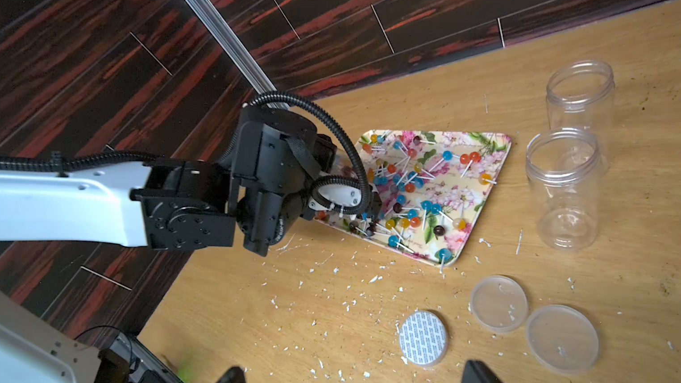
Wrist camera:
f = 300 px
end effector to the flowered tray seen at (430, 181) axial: 0.371 meters
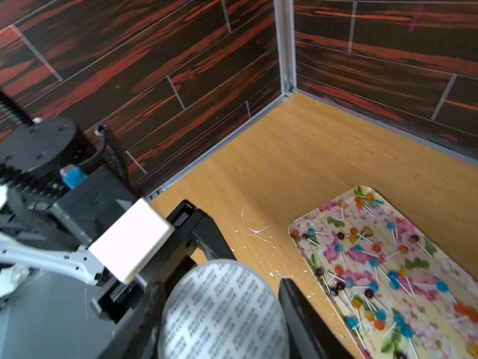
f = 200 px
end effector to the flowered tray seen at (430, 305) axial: 0.147 meters
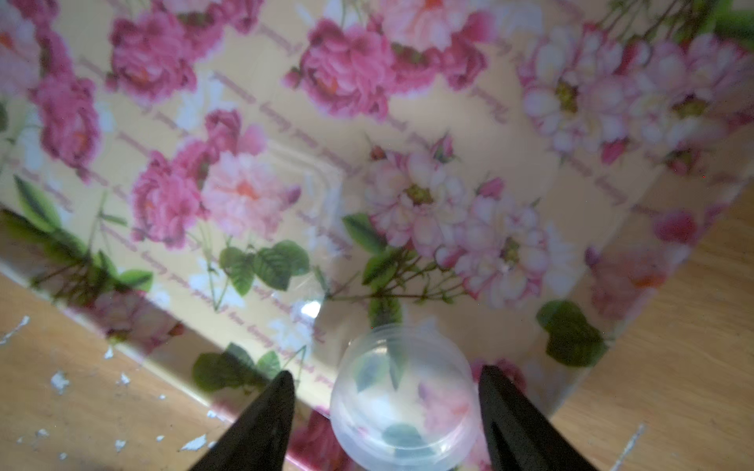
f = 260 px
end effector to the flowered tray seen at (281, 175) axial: 0.032 meters
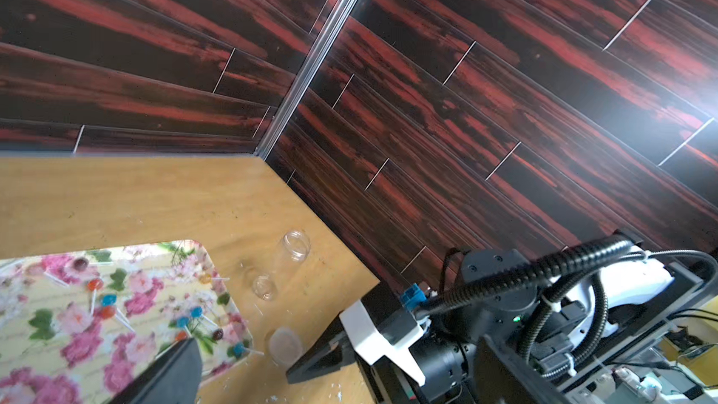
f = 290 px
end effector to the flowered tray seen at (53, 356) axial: 0.124 meters
